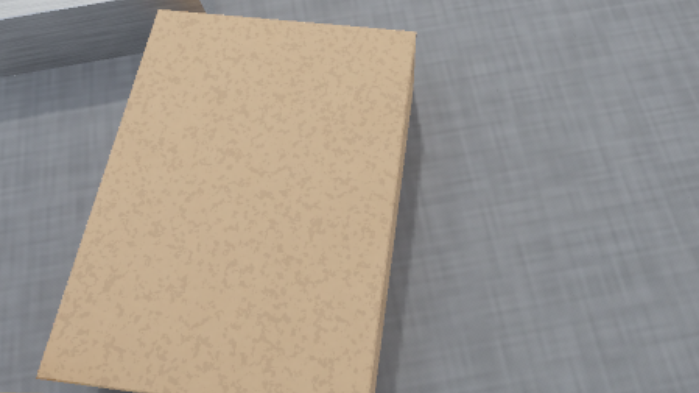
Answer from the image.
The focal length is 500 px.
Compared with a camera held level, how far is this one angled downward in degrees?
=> 66
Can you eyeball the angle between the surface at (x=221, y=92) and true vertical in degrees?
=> 90
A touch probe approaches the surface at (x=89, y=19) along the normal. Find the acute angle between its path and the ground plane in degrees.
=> 0
